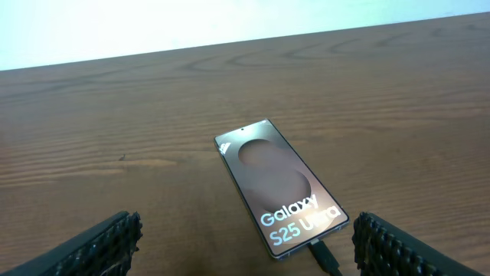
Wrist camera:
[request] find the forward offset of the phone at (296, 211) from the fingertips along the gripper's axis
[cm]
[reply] 10.5 centimetres
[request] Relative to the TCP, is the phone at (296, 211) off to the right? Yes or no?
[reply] yes
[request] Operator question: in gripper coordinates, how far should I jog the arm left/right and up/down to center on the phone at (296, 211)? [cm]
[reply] right 4.6 centimetres / down 8.9 centimetres
